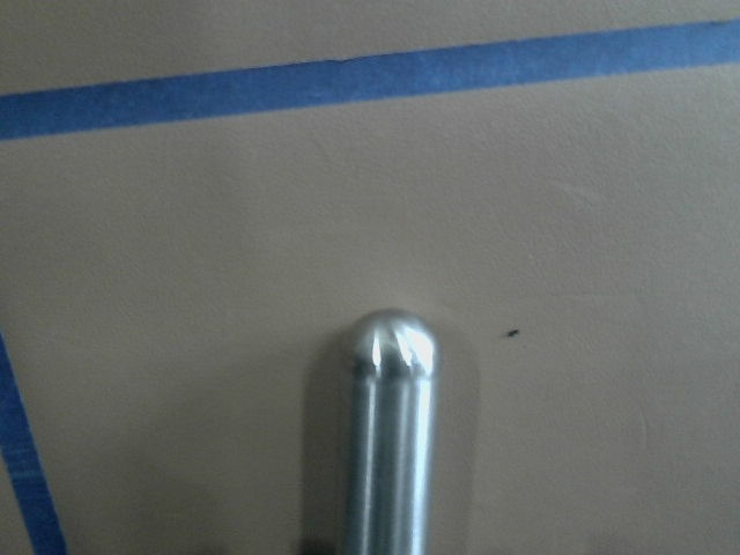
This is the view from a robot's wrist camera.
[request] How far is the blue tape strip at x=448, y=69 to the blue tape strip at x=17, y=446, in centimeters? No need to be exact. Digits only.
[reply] 15
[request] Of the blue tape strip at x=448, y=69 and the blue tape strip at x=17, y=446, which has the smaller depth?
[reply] blue tape strip at x=448, y=69
